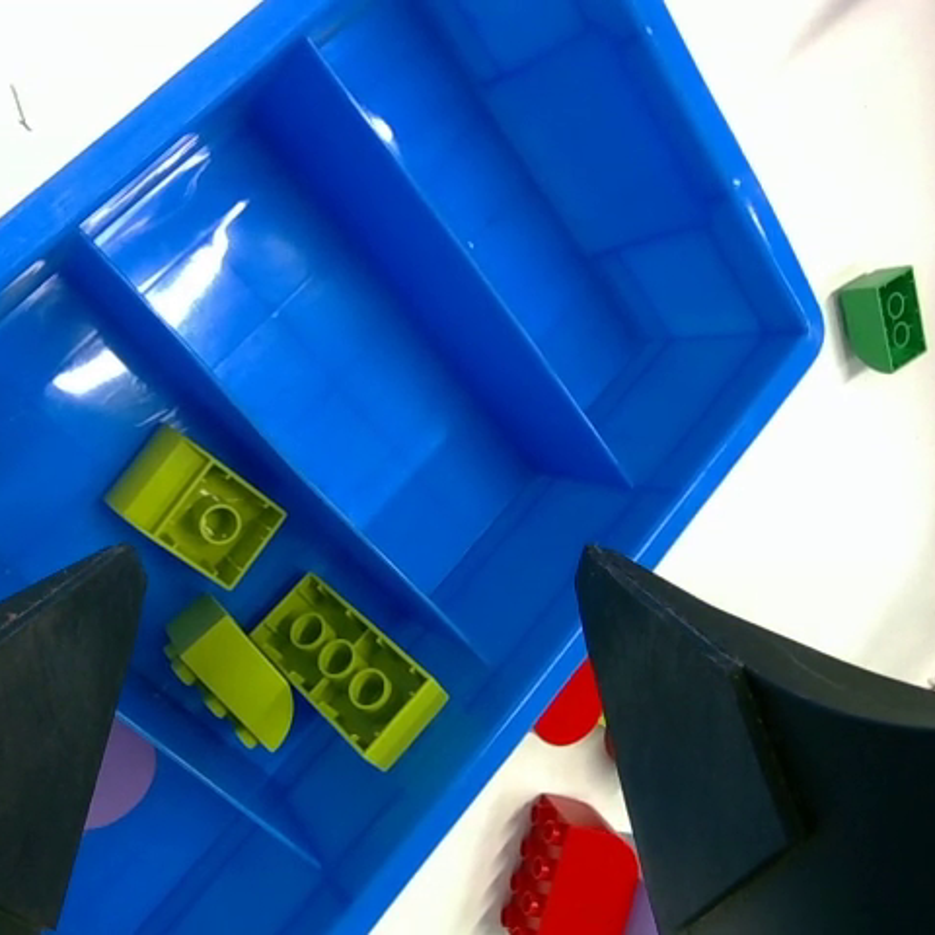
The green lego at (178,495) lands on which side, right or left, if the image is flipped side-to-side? Right.
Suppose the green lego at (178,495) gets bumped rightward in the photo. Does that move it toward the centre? Yes.
